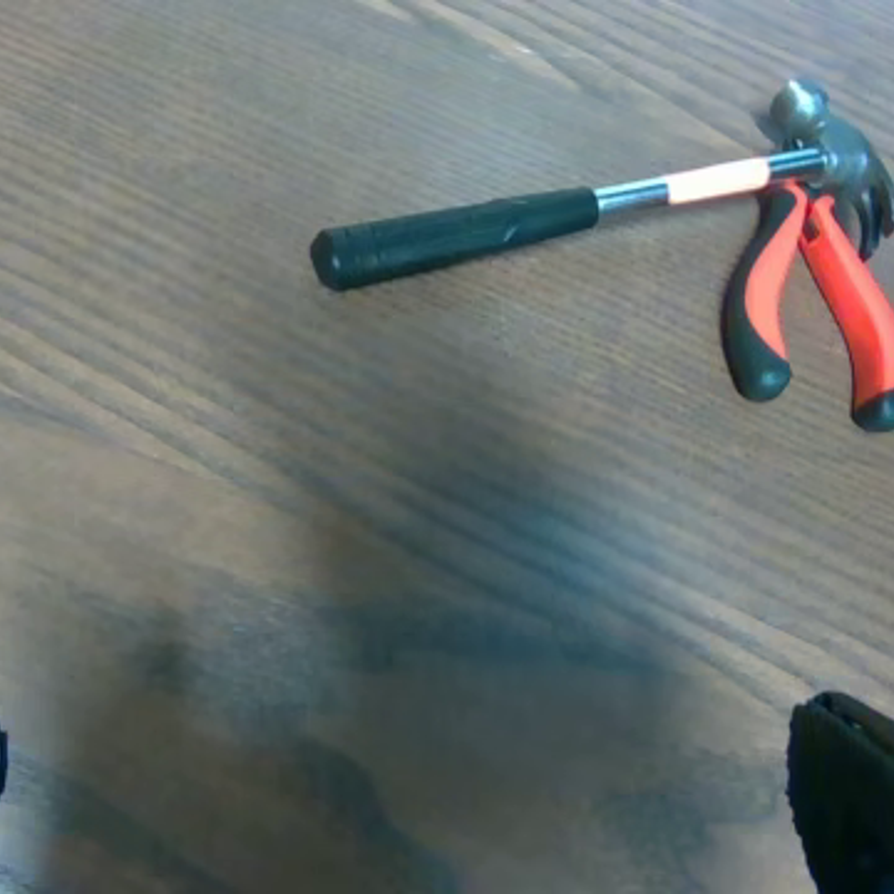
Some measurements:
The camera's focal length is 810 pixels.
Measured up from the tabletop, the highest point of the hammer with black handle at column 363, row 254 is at 0.015 m.
